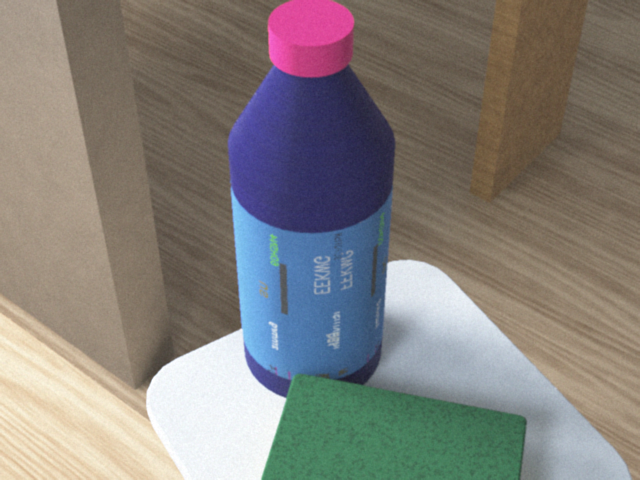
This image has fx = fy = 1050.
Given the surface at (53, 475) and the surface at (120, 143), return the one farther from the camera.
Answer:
the surface at (120, 143)
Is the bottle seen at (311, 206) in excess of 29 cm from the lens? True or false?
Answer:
true
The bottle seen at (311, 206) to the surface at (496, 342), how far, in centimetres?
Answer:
approximately 15.3 cm
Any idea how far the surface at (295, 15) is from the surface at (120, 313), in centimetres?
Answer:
approximately 130.9 cm
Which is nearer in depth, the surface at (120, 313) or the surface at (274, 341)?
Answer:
the surface at (274, 341)
